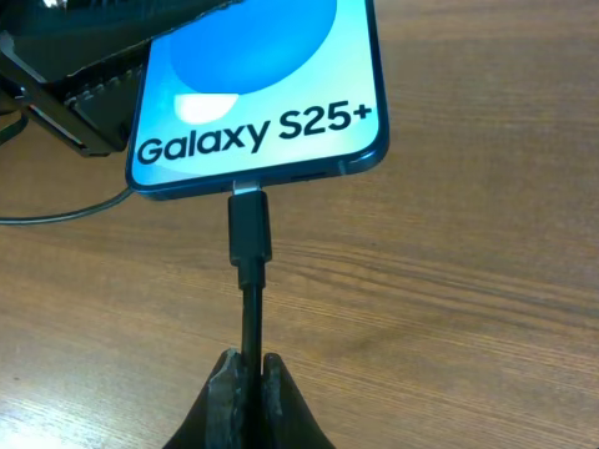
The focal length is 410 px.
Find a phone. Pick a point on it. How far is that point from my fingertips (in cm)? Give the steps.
Where the fingertips would meet: pixel (256, 372), depth ≈ 9.5 cm
Phone: pixel (265, 111), depth ≈ 11.3 cm
Ahead = object depth - fingertip depth = 11.3 - 9.5 = 1.8 cm
Right of the fingertips ≈ 0.2 cm
Down from the fingertips ≈ -6.6 cm
Total distance = √(ahead² + right² + down²) = √(1.8² + 0.2² + (-6.6)²) = 6.8 cm
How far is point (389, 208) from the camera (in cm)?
36.7
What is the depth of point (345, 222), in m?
0.375
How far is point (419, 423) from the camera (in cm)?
30.0
